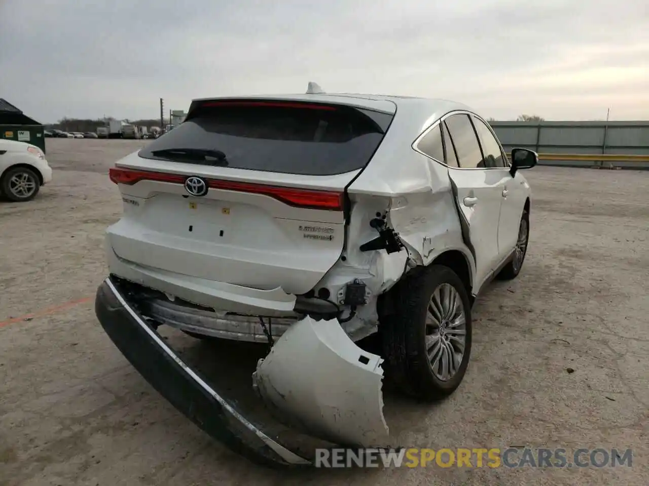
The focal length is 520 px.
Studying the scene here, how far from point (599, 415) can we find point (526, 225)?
3054mm

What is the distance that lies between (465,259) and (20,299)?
4.01m

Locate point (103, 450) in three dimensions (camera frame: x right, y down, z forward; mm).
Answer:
(-1146, 1080, 2684)

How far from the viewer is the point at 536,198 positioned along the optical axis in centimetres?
1191

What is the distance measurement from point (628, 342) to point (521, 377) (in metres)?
1.13

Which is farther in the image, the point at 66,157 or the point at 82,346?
the point at 66,157

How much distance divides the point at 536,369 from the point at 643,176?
56.2 feet

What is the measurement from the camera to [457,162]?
3.47 meters

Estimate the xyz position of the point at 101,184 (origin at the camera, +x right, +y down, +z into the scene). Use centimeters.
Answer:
(-583, -155, 1353)

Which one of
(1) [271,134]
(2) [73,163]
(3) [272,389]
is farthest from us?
(2) [73,163]

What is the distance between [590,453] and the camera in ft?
8.70

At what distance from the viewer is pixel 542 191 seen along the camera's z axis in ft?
43.5

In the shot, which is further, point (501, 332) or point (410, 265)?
point (501, 332)

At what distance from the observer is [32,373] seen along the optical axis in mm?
3463

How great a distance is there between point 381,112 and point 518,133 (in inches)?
943

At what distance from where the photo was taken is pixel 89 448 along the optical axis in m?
2.70

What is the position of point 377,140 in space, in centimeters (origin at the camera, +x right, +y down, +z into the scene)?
(28, -54, 271)

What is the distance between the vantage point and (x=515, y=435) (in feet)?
9.21

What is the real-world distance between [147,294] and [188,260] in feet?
1.64

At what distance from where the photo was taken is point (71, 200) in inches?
417

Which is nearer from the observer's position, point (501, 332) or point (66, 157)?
point (501, 332)

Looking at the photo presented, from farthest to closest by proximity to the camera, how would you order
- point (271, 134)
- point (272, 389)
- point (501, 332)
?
point (501, 332) → point (271, 134) → point (272, 389)

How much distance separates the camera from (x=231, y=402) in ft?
7.73
